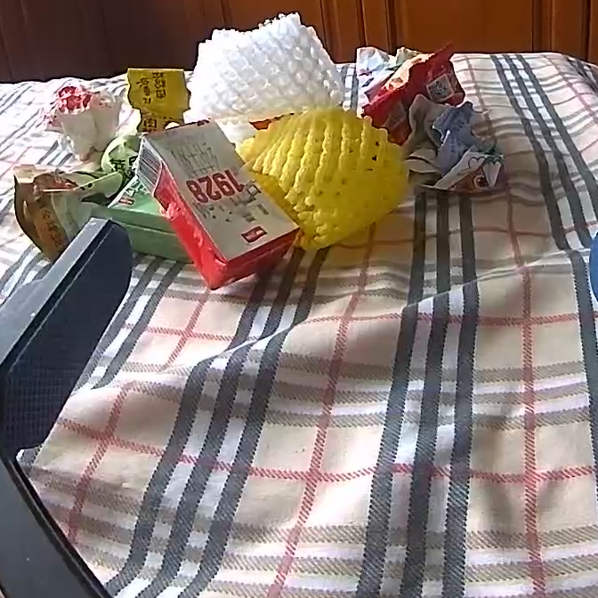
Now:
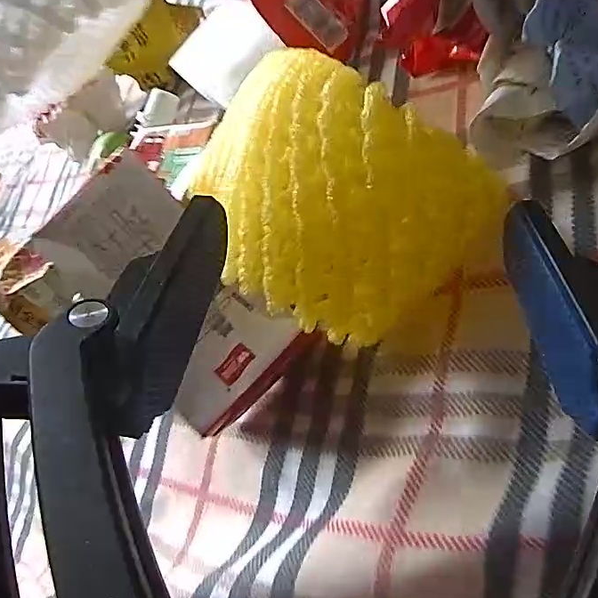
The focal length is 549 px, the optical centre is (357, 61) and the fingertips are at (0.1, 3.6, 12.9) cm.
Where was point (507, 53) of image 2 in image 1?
[417, 145]
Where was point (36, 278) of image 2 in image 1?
[64, 192]
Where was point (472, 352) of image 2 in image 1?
[381, 262]
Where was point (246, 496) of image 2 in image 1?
[225, 331]
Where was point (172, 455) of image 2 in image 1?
[160, 313]
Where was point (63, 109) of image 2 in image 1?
[86, 109]
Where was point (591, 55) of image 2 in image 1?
[461, 143]
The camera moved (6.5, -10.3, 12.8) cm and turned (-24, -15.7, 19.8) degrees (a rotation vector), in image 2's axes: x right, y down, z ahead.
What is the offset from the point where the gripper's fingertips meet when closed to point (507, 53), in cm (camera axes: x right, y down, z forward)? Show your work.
Same point in image 1: (417, 145)
Lens distortion: small
Corrected for the turn = (417, 145) rotated by (24, 15.7, -19.8) degrees = (568, -146)
Disparity in y = -146 - 53 = -199 px
Pixels from centre = -146 - 61 = -207 px
Depth = (focal length * move down - pixels from centre * move ahead) / disparity = (549 * (-10.3) - (-207) * 12.8) / (-199) = (-5654.7 - (-2649.6)) / (-199) = -3005.1 / (-199) = 15.1 cm
Right of the camera = (x - centre x) * depth / focal length = (507 - 357) * 15.1 / 549 = 4.1 cm
Down from the camera = (y - centre y) * depth / focal length = (53 - 61) * 15.1 / 549 = -0.2 cm
From the fingertips = (right, down, depth) - fingertips = (4.1, -0.2, 15.1) - (0.1, 3.6, 12.9) = (4.0, -3.8, 2.2) cm
Would closing now pinch that exact spot? no
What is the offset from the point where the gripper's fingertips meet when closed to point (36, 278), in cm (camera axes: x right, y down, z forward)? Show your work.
Same point in image 1: (64, 192)
Lens distortion: noticeable, but triangulation still works here
Corrected for the turn = (64, 192) rotated by (24, 15.7, -19.8) degrees = (258, 17)
Disparity in y = 17 - 278 = -261 px
Pixels from centre = 17 - 61 = -44 px
Depth = (focal length * move down - pixels from centre * move ahead) / disparity = (549 * (-10.3) - (-44) * 12.8) / (-261) = (-5654.7 - (-563.2)) / (-261) = -5091.5 / (-261) = 19.5 cm
Right of the camera ~ -13.9 cm
Down from the camera ~ 9.4 cm
From the fingertips = (right, down, depth) - fingertips = (-13.9, 9.4, 19.5) - (0.1, 3.6, 12.9) = (-14.0, 5.8, 6.6) cm
Would closing now pinch that exact spot? no
